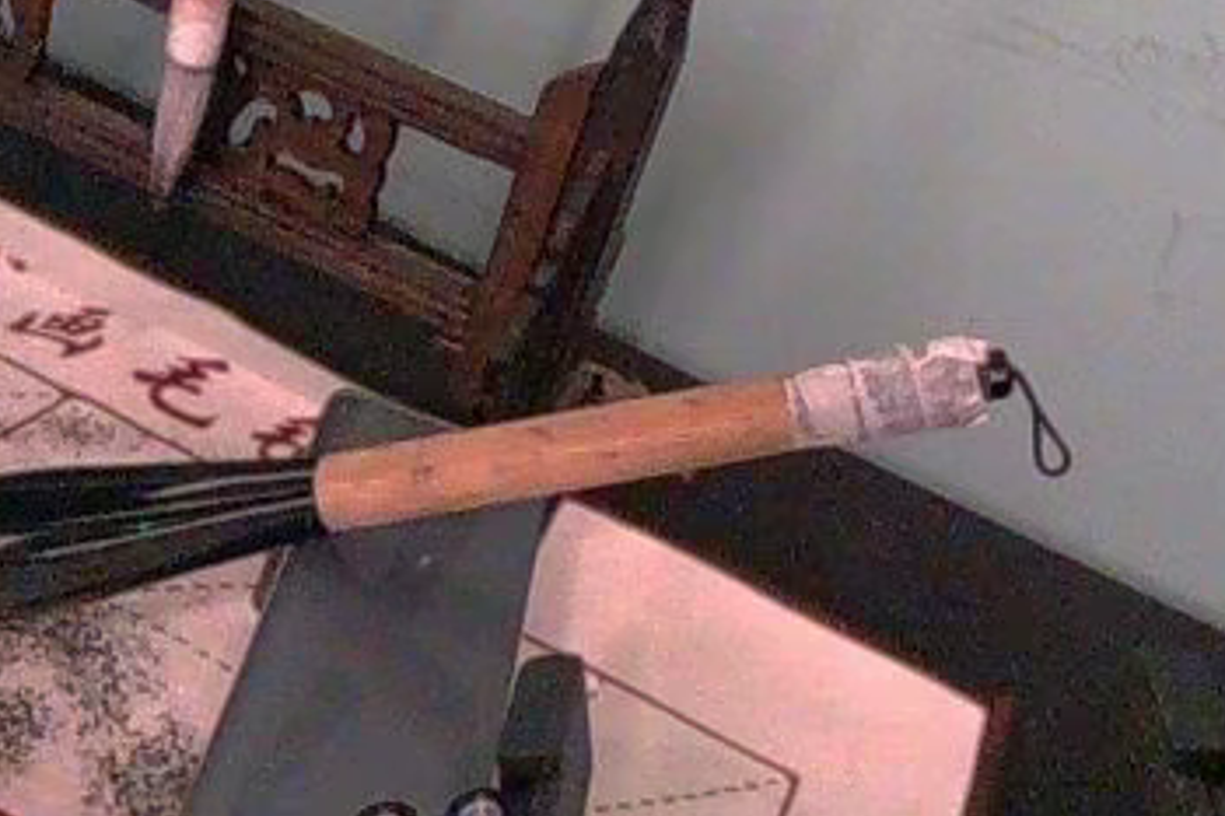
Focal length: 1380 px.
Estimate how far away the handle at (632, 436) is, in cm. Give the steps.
True span ≈ 11.1 cm
Edges: (318, 490), (987, 376)
Apparent span = √((987 - 318)² + (490 - 376)²) = 679 px
Distance from the camera = focal length × true span / apparent span = 1380 × 11.1 / 679 = 22.6 cm
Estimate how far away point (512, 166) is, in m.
0.315
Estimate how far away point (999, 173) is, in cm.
41.2
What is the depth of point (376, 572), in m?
0.237
